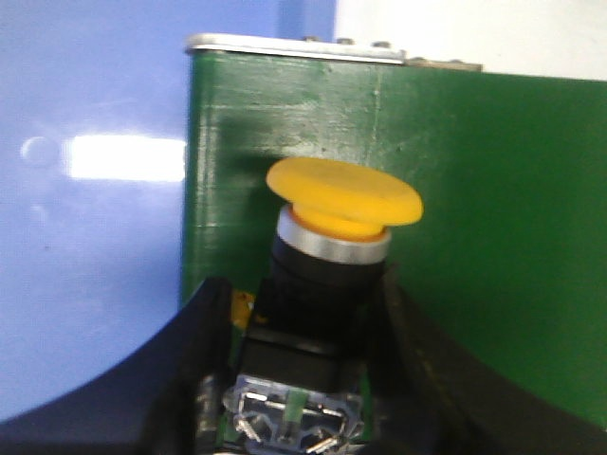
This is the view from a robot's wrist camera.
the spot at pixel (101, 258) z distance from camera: 9 inches.
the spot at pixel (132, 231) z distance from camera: 9 inches.
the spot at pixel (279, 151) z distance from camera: 7 inches.
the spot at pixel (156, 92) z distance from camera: 9 inches.
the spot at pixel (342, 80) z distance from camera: 7 inches.
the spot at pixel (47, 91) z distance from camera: 9 inches.
